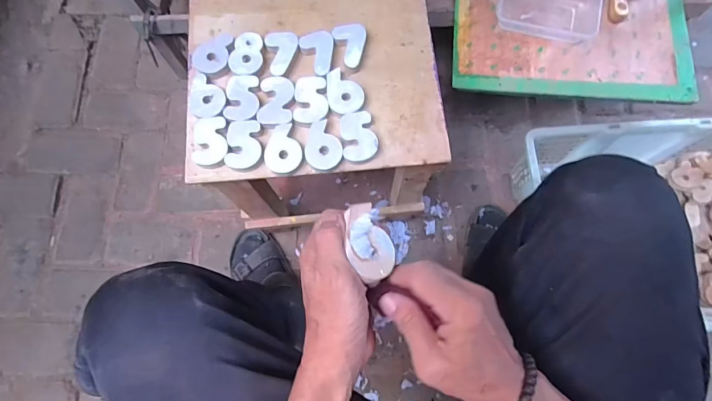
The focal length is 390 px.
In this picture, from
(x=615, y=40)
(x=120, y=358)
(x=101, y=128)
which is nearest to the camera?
(x=120, y=358)

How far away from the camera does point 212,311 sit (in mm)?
316

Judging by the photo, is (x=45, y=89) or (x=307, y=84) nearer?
(x=307, y=84)

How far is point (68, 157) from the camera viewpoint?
91.0cm

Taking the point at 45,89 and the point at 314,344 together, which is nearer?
the point at 314,344

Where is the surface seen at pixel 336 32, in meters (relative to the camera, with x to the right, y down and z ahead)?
(-0.026, -0.223, 0.522)

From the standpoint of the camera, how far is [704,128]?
707 mm

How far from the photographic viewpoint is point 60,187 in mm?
884

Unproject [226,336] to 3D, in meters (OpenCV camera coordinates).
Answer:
(-0.101, 0.107, 0.309)

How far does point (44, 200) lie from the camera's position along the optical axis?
872 millimetres

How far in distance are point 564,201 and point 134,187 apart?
87.8cm

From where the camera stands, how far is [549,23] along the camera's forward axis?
2.308ft

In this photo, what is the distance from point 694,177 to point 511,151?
349 mm

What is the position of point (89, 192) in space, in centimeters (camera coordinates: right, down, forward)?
(-59.6, -1.8, 88.4)

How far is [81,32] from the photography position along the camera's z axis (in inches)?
39.54

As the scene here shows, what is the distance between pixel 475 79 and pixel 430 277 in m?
0.49

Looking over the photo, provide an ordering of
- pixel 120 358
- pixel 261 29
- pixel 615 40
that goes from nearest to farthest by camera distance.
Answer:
pixel 120 358 → pixel 261 29 → pixel 615 40

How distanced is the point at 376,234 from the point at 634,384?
0.763 feet

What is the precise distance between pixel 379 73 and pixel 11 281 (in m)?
0.88

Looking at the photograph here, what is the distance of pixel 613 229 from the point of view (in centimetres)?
31.4

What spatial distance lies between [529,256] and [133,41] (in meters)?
1.05

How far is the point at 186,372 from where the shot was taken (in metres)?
0.29

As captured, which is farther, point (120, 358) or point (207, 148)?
point (207, 148)
